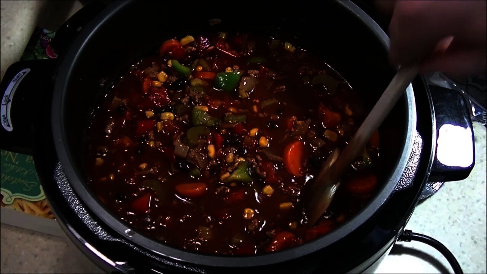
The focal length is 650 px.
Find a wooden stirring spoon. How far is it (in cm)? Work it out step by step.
Location: (354, 145)
Edge pixels: (307, 218), (411, 66)
Size in the image = √((411 − 307)² + (218 − 66)²) = 184 px
Actual size ≈ 14.5 cm
Distance from the camera = focal length × actual size ÷ size in the image = 650 × 14.5 ÷ 184 = 51.2 cm
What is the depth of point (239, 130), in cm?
57.8
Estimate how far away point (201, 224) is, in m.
0.532
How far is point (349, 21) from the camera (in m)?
0.573
